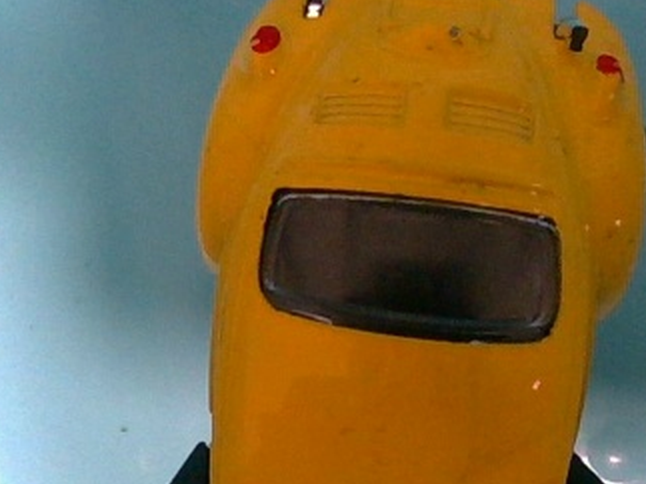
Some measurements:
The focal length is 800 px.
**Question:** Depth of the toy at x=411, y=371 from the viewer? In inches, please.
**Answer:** About 3 in.

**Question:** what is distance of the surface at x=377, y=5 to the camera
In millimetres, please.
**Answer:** Around 85 mm.

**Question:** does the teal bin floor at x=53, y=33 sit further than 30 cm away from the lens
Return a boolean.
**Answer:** False

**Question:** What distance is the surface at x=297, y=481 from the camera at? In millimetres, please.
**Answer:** About 74 mm from the camera.

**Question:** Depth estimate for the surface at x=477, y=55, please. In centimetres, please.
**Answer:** It's 8 cm away.

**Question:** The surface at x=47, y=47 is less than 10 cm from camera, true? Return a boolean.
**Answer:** False

